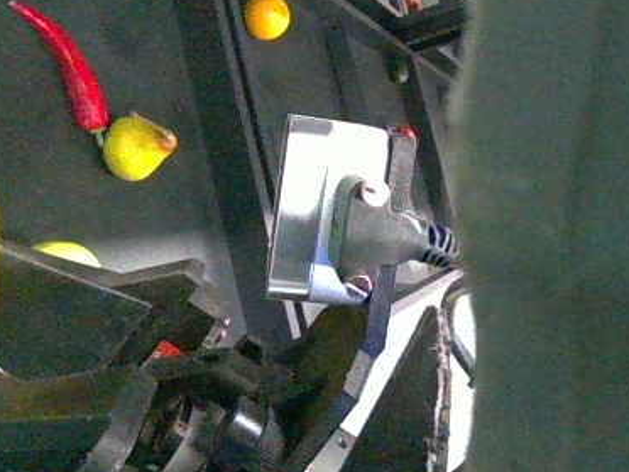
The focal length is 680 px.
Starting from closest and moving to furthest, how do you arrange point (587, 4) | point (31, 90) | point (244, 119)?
point (587, 4)
point (31, 90)
point (244, 119)

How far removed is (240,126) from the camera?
3.085 feet

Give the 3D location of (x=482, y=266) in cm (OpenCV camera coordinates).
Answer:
(2.2, 0.4, 8.7)

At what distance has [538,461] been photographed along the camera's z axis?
0.09m

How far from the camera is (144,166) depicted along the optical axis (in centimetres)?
76.3

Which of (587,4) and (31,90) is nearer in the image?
(587,4)

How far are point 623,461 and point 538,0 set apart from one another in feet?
0.18

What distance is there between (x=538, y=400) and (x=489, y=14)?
0.05m

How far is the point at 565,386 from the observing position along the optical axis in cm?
8.3

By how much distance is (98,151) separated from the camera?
2.526 feet

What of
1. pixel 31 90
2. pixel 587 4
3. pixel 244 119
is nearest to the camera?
pixel 587 4

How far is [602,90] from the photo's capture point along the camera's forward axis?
0.07m

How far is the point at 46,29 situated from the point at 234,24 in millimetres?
327

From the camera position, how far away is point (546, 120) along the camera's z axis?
75 millimetres

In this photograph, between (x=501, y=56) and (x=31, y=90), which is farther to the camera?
(x=31, y=90)

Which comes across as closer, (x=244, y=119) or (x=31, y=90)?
(x=31, y=90)

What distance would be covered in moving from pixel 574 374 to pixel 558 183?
0.02 meters

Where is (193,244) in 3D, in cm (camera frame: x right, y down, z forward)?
(-15.0, 0.9, 87.7)

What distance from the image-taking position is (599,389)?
0.263 ft

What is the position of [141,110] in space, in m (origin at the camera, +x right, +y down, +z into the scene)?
(-0.211, -0.155, 0.848)

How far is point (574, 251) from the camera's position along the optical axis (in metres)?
0.08
